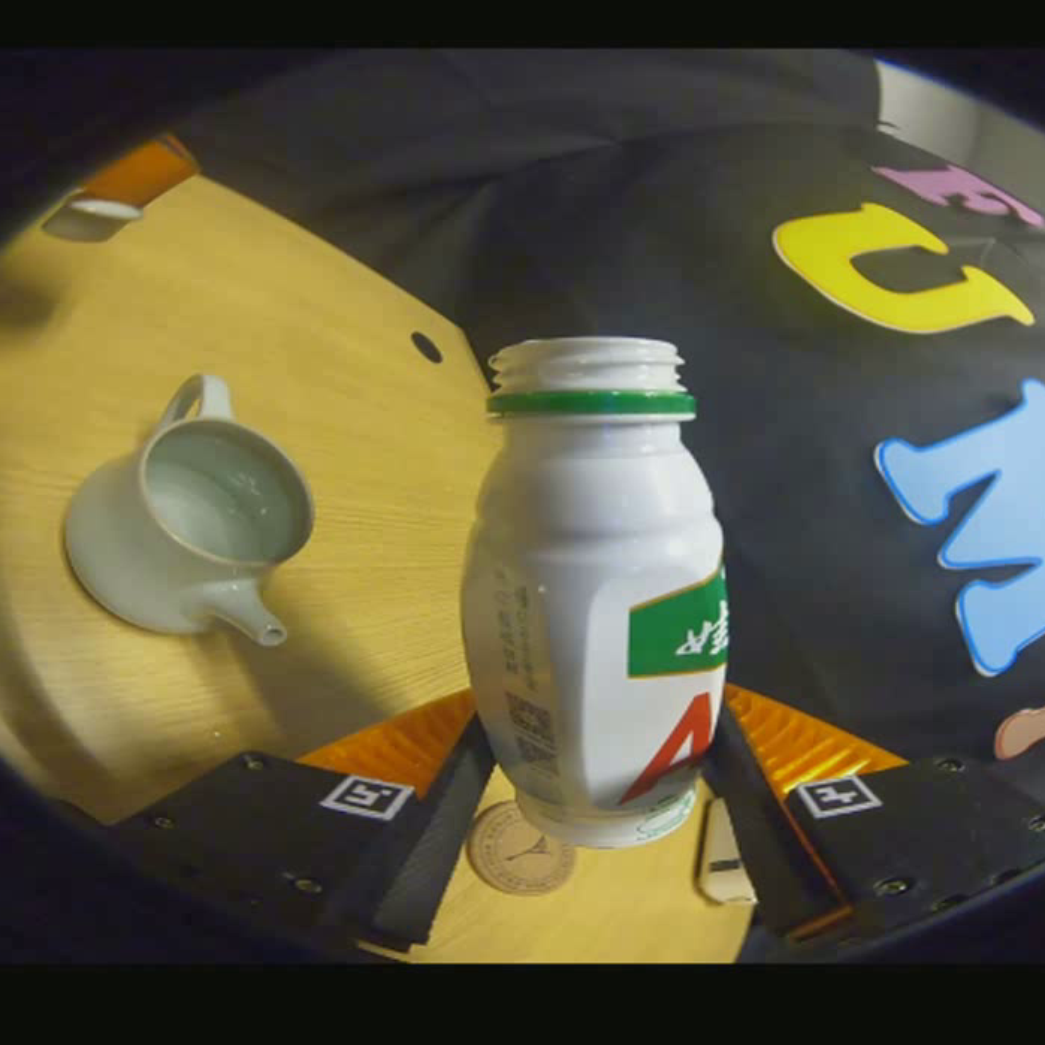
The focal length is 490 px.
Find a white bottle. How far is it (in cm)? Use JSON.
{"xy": [594, 561], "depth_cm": 8.2}
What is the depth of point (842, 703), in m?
0.430
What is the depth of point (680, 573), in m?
0.086
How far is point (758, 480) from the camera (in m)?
0.499
